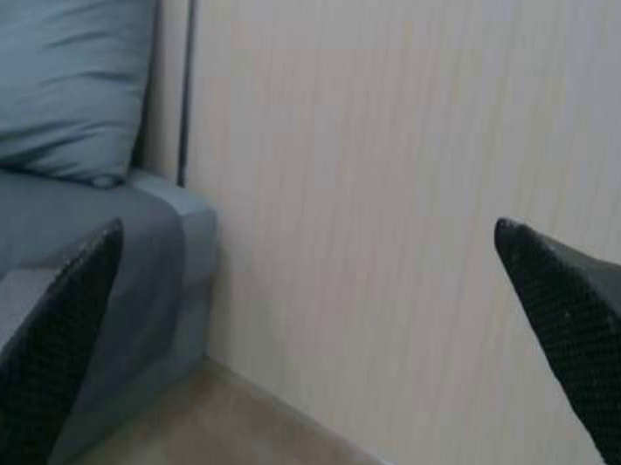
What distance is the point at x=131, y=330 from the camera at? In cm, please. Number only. 65.2
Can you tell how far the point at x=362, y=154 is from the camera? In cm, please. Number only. 71.8
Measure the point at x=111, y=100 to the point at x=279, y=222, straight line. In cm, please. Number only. 35.9
